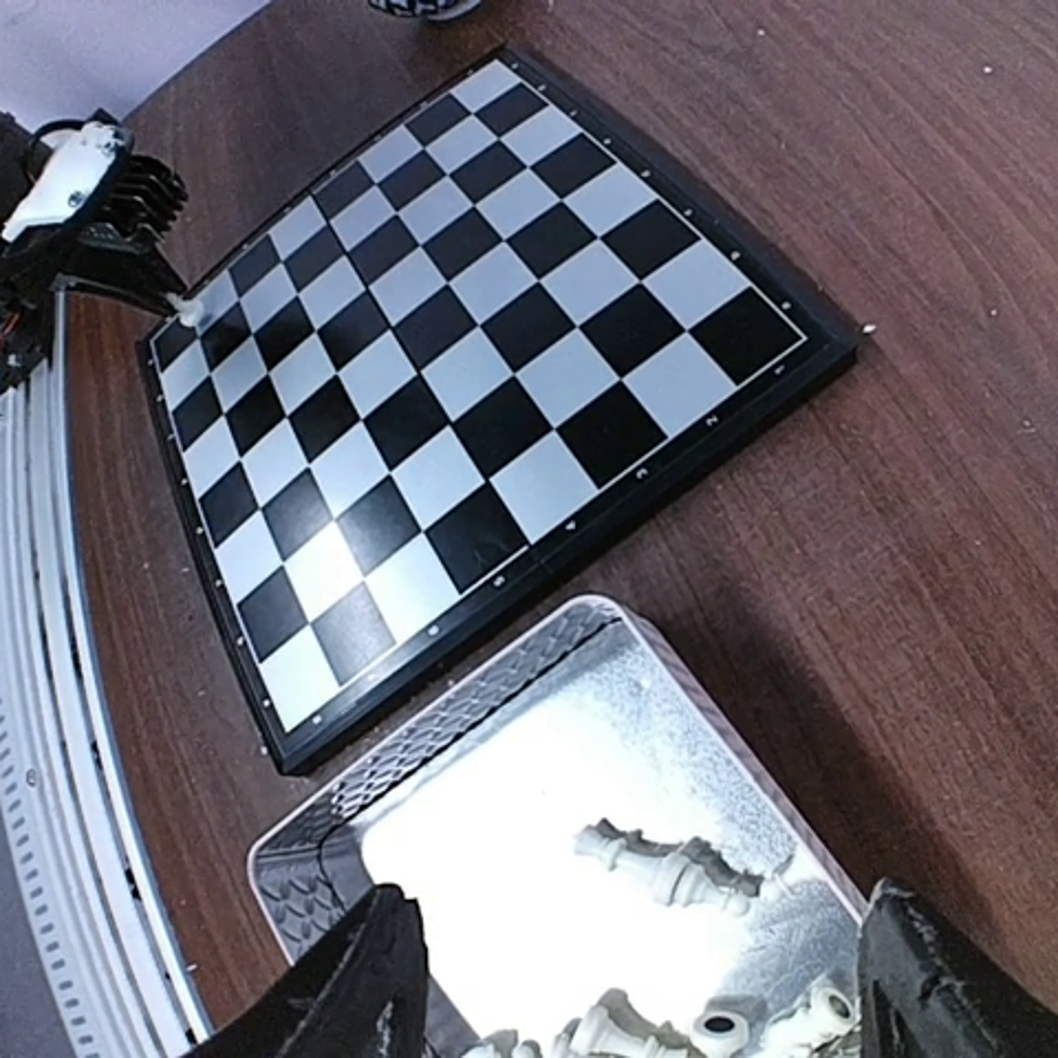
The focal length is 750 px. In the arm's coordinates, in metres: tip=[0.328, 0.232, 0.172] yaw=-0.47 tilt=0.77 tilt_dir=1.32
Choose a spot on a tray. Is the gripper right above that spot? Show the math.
Tray: pixel (583, 726)
Where the gripper would land: (736, 831)
Gap right in the image ≈ -0.053 m
Gap up in the image ≈ 0.039 m
Image right, in the arm's axes = (cos(yaw), sin(yaw)) = (cos(-0.47), sin(-0.47)) = (0.892, -0.453)
Image up, in the arm's axes = (-sin(yaw), cos(yaw)) = (0.453, 0.892)
Move = gap right × image right + gap up × image up = -0.053 × (0.892, -0.453) + 0.039 × (0.453, 0.892) = (-0.030, 0.059) m
Target = tip + move = (0.328, 0.232) + (-0.030, 0.059) = (0.298, 0.291) m
Distance to move = √((-0.030)² + 0.059²) = 0.066 m
Lined up (within 0.02 m)? 0.066 ≥ 0.02, so no
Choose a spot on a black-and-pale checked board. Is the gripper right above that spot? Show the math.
Black-and-pale checked board: pixel (505, 331)
Where the gripper would land: (736, 831)
Gap right in the image ≈ -0.082 m
Gap up in the image ≈ 0.195 m
Image right, in the arm's axes = (cos(yaw), sin(yaw)) = (cos(-0.47), sin(-0.47)) = (0.892, -0.453)
Image up, in the arm's axes = (-sin(yaw), cos(yaw)) = (0.453, 0.892)
Move = gap right × image right + gap up × image up = -0.082 × (0.892, -0.453) + 0.195 × (0.453, 0.892) = (0.015, 0.211) m
Target = tip + move = (0.328, 0.232) + (0.015, 0.211) = (0.343, 0.443) m
Distance to move = √(0.015² + 0.211²) = 0.212 m
Lined up (within 0.02 m)? 0.212 ≥ 0.02, so no
